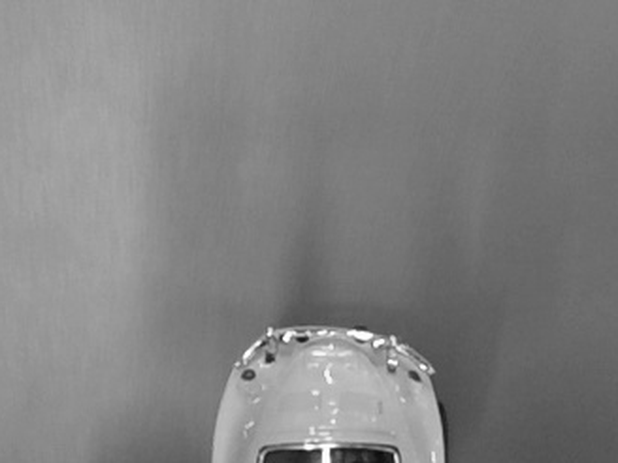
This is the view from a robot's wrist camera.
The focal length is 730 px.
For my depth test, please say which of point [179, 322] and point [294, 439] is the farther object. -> Of point [179, 322] and point [294, 439], the one with the larger depth is point [179, 322].
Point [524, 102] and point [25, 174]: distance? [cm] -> In the real scene, point [524, 102] and point [25, 174] are separated by 11.0 centimetres, point to point.
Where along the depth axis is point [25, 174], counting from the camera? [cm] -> By my estimate, point [25, 174] is 15.9 centimetres from the camera.
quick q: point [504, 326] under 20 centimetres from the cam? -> yes
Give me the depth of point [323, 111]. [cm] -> The camera's distance to point [323, 111] comes out to 16.2 centimetres.
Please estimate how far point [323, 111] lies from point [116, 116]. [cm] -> Between point [323, 111] and point [116, 116], the distance is 4.4 centimetres.
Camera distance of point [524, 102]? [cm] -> By my estimate, point [524, 102] is 16.5 centimetres from the camera.
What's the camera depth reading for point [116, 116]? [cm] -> In camera coordinates, point [116, 116] has a depth of 16.0 centimetres.
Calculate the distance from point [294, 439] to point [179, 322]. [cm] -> The 3D distance between point [294, 439] and point [179, 322] comes to 4.8 centimetres.
